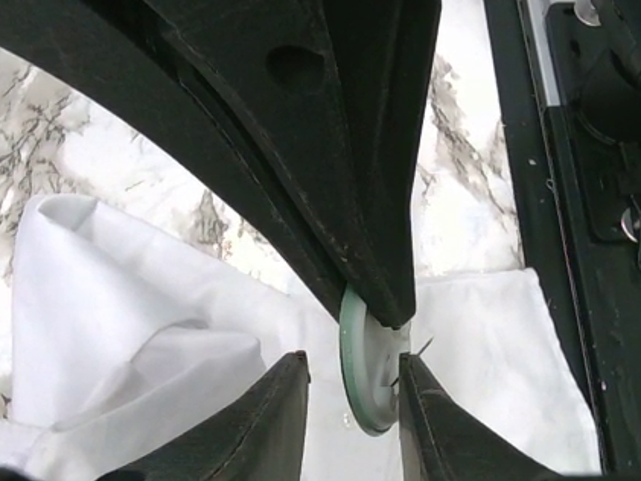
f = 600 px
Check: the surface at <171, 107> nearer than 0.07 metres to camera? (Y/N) N
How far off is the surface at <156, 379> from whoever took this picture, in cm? Around 25.6 centimetres.
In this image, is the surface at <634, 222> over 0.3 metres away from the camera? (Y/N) Y
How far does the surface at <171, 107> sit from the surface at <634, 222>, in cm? I get 37.9 centimetres.
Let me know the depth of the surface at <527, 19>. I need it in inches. 18.5 inches from the camera.
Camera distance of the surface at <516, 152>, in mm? About 426 millimetres.
